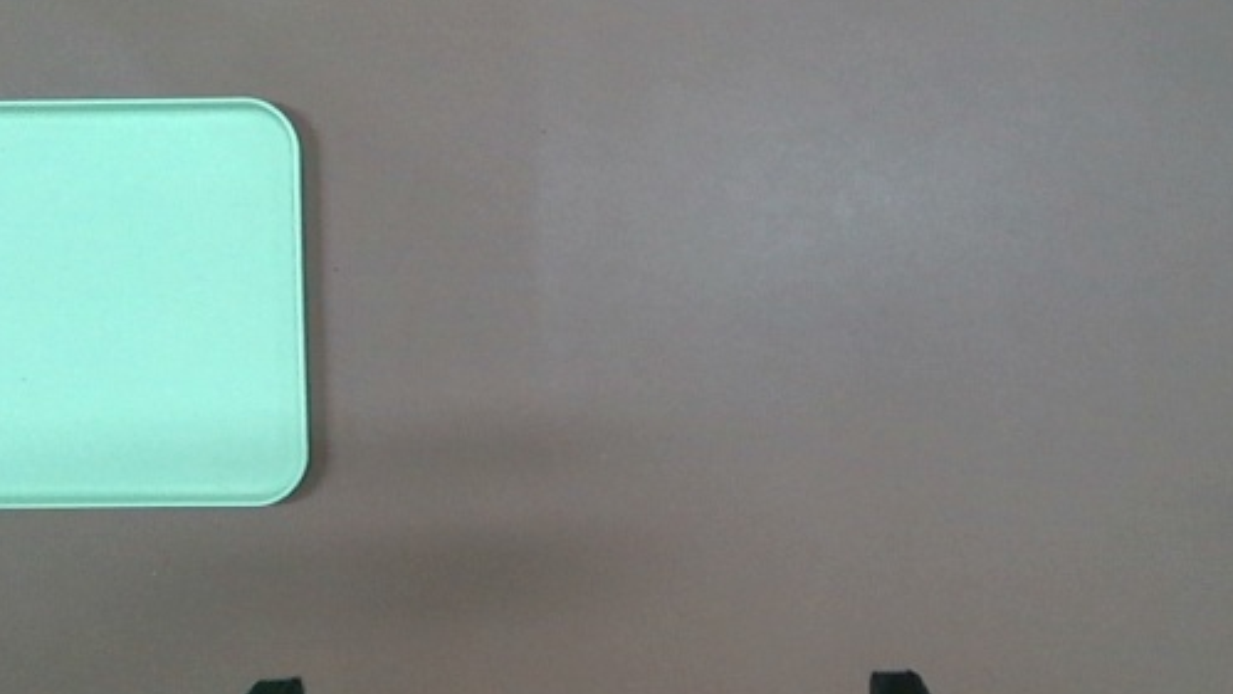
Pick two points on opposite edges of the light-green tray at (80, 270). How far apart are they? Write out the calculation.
True span ≈ 26.8 cm
Edge pixels: (78, 101), (82, 503)
Apparent span = sqrt((82 - 78)^2 + (503 - 101)^2) = 402 px
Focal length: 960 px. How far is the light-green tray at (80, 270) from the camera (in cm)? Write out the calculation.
Depth = focal length * true span / apparent span = 960 * 26.8 / 402 = 64.0 cm
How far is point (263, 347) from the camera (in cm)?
63.2
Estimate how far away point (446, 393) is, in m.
0.636
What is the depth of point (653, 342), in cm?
63.3
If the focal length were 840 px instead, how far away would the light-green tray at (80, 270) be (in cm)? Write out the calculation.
Depth = focal length * true span / apparent span = 840 * 26.8 / 402 = 56.0 cm
